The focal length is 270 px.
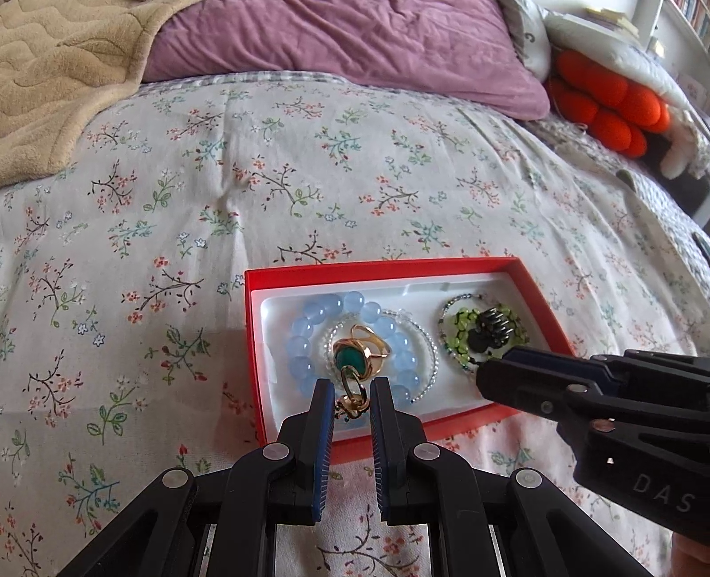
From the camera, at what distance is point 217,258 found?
0.219 metres

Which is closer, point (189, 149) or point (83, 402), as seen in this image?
point (83, 402)

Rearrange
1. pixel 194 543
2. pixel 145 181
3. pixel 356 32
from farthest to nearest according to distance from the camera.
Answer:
pixel 356 32, pixel 145 181, pixel 194 543

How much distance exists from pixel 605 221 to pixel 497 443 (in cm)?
37.7

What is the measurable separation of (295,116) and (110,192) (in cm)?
20.5

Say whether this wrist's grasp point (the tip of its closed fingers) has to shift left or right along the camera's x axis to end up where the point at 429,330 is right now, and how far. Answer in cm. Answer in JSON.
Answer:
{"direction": "right", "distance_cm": 4.2}

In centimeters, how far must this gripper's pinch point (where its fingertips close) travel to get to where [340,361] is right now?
2.2

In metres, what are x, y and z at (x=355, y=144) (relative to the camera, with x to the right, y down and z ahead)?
(0.000, -0.157, 0.305)

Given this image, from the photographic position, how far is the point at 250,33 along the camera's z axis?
37.1cm

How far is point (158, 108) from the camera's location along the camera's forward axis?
281 millimetres

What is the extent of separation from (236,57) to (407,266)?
1.548 feet

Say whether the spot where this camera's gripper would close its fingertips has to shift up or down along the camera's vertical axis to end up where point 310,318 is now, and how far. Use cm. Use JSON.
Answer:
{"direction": "up", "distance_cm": 2.5}

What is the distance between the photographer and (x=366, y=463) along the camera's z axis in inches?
6.44

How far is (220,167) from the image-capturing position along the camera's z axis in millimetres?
264

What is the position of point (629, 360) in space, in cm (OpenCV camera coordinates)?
(12.6, 2.8, 10.9)

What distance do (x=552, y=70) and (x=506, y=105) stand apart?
0.298 metres

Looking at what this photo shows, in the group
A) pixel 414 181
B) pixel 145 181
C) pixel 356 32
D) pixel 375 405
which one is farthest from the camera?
pixel 356 32

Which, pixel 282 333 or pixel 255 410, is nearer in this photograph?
pixel 255 410

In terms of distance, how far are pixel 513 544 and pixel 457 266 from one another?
0.166m

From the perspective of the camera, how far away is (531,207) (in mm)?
337

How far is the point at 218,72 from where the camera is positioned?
400 mm

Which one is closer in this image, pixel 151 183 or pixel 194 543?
pixel 194 543

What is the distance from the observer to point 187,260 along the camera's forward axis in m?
0.212

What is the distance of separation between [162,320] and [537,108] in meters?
0.764

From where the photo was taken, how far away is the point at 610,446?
6.0 cm

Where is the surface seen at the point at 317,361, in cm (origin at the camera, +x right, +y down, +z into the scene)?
(-1.8, 3.0, 15.3)

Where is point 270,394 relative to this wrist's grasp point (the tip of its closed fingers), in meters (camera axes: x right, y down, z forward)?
(-0.038, 0.008, 0.008)
